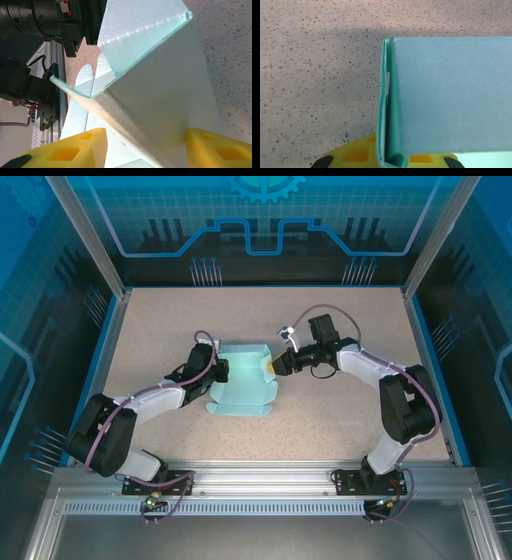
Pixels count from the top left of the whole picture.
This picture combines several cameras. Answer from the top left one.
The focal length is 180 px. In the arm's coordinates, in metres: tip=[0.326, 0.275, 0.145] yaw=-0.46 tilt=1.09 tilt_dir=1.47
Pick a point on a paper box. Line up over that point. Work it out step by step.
Paper box: at (152, 87)
Spot straight below the gripper: (216, 152)
Gap right in the image ≈ 0.023 m, ignoring height (the point only appears left of the landing spot because of the viewpoint)
Gap up in the image ≈ 0.012 m
Image right, in the arm's axes = (cos(yaw), sin(yaw)) = (cos(-0.46), sin(-0.46)) = (0.896, -0.444)
Image up, in the arm's axes = (-sin(yaw), cos(yaw)) = (0.444, 0.896)
Move = gap right * image right + gap up * image up = 0.023 * (0.896, -0.444) + 0.012 * (0.444, 0.896) = (0.026, 0.001) m
New position = tip + move = (0.326, 0.275) + (0.026, 0.001) = (0.352, 0.276) m
Distance to move = sqrt(0.026^2 + 0.001^2) = 0.026 m
Already lined up (within 0.02 m)? 0.026 >= 0.02, so no
